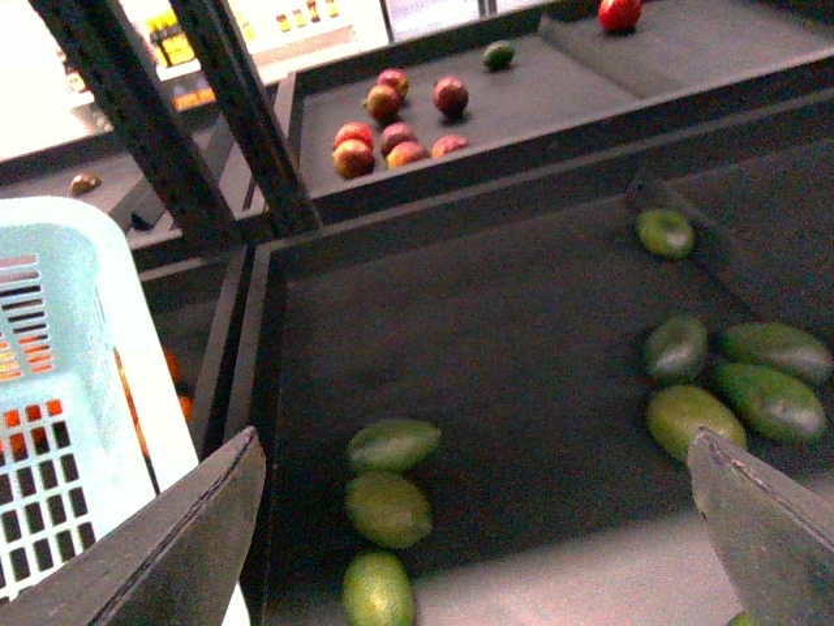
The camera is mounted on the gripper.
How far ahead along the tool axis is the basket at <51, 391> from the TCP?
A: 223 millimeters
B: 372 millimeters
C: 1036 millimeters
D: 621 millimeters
A: 223 millimeters

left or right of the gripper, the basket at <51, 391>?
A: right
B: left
B: left

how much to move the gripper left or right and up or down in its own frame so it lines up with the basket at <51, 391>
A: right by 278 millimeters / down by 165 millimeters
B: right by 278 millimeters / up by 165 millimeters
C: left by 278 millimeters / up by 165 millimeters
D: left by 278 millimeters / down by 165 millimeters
D: left by 278 millimeters / down by 165 millimeters

